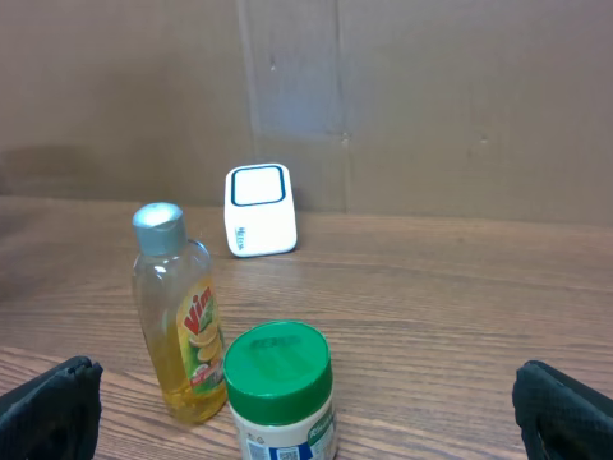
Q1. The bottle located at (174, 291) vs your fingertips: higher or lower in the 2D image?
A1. higher

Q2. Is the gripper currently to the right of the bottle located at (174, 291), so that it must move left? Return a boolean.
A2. true

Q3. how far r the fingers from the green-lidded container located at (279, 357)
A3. 6.4 inches

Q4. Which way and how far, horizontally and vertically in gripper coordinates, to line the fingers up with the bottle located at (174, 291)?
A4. 3.7 inches to the left and 3.1 inches down

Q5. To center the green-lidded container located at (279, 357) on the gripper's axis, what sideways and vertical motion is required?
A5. 0.9 inches to the left and 4.1 inches down

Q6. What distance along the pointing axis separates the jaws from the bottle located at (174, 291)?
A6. 6.2 inches

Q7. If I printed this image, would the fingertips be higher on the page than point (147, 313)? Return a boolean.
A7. false

